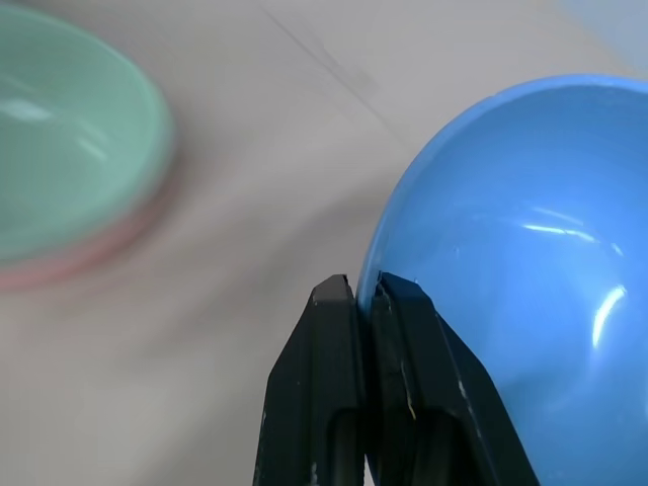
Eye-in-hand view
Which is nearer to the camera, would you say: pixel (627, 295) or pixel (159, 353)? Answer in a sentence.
Of pixel (159, 353) and pixel (627, 295), the one nearer the lens is pixel (627, 295).
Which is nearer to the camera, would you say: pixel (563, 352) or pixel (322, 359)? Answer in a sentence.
Of pixel (322, 359) and pixel (563, 352), the one nearer the lens is pixel (322, 359).
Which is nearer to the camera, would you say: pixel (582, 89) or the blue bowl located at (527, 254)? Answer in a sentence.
Of the blue bowl located at (527, 254) and pixel (582, 89), the one nearer the lens is pixel (582, 89).
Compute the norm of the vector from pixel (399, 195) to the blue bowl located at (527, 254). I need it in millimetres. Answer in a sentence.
A string stretched from pixel (399, 195) to the blue bowl located at (527, 254) would measure 77 mm.
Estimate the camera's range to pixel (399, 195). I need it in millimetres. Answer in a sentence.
Measured from the camera, pixel (399, 195) is 86 mm away.
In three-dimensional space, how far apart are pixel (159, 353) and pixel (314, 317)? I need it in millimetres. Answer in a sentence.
The Euclidean distance from pixel (159, 353) to pixel (314, 317) measures 150 mm.
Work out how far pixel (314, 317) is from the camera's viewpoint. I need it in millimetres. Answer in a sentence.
In this image, the depth of pixel (314, 317) is roughly 73 mm.
